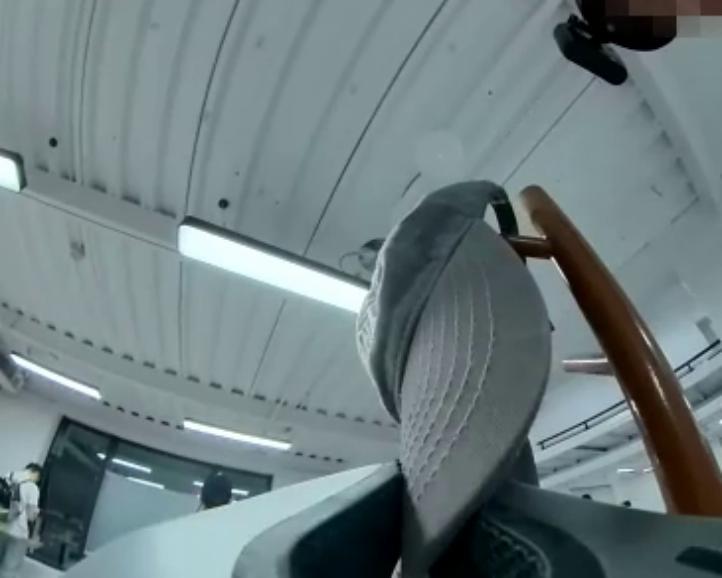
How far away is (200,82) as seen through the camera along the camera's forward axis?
1171 mm

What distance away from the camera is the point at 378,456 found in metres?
4.36

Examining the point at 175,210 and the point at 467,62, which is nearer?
the point at 467,62

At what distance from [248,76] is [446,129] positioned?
909 millimetres

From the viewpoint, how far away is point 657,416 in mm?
96

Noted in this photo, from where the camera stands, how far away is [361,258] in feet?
4.32

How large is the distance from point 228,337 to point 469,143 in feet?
7.16

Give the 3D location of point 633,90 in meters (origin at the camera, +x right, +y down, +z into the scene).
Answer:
(1.285, -1.041, 0.981)

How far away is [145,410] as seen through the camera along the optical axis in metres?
3.49

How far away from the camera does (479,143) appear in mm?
1303

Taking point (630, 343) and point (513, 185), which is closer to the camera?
point (630, 343)

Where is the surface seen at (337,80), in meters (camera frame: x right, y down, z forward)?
(-0.121, -0.897, 1.175)

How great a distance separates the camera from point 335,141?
1354 mm

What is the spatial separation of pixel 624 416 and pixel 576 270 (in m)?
1.56

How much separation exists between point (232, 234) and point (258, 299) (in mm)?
837

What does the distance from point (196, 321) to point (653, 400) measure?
2.57 m

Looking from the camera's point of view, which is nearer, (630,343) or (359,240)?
(630,343)

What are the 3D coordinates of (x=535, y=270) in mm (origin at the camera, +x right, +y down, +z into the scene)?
(1155, -147, 1795)

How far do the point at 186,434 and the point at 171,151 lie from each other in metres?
4.23

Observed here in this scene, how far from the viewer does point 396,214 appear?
158.9 cm

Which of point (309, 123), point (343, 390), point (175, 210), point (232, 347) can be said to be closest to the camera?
point (309, 123)

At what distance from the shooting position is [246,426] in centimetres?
356.8

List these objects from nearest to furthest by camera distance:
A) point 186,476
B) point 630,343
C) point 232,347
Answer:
1. point 630,343
2. point 232,347
3. point 186,476
